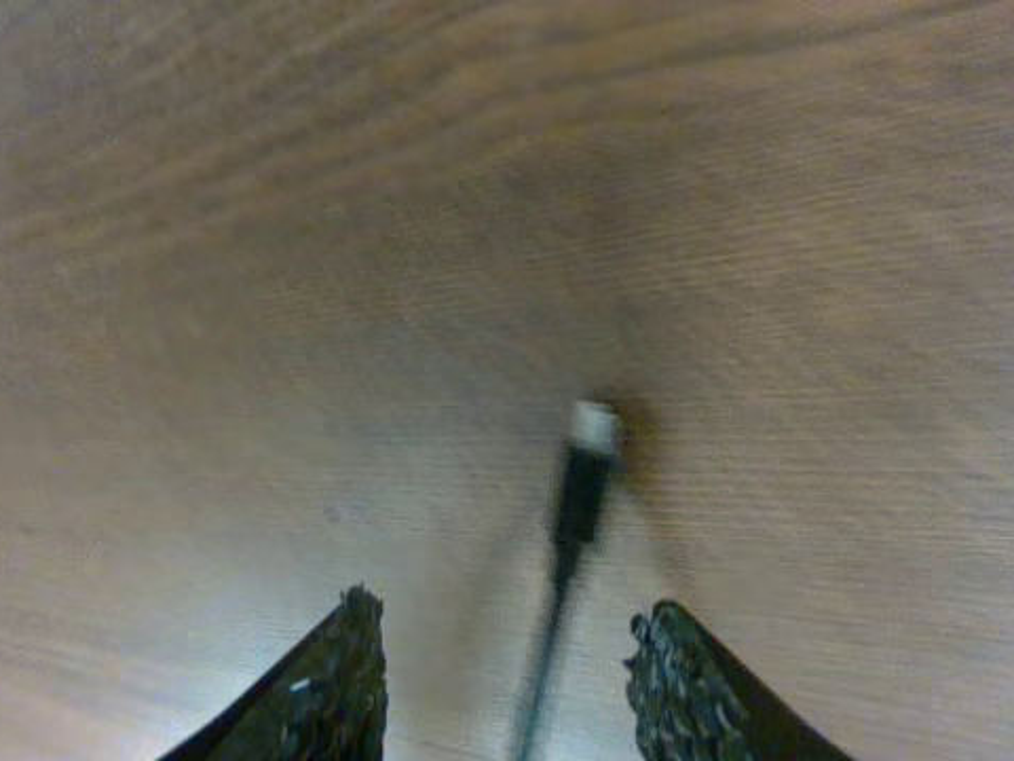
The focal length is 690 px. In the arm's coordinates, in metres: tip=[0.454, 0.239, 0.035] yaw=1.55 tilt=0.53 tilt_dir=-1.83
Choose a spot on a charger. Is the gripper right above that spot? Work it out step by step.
Charger: pixel (579, 504)
Spot straight below the gripper: (637, 498)
Gap right in the picture: about -0.007 m
Gap up in the picture: about 0.002 m
Picture right, in the arm's axes = (cos(yaw), sin(yaw)) = (cos(1.55), sin(1.55)) = (0.021, 1.000)
Picture up, in the arm's axes = (-sin(yaw), cos(yaw)) = (-1.000, 0.021)
Move = gap right * picture right + gap up * picture up = -0.007 * (0.021, 1.000) + 0.002 * (-1.000, 0.021) = (-0.002, -0.007) m
Goal = tip + move = (0.454, 0.239) + (-0.002, -0.007) = (0.452, 0.232) m
Distance to move = sqrt((-0.002)^2 + (-0.007)^2) = 0.007 m
Lined up (within 0.02 m)? 0.007 < 0.02, so yes
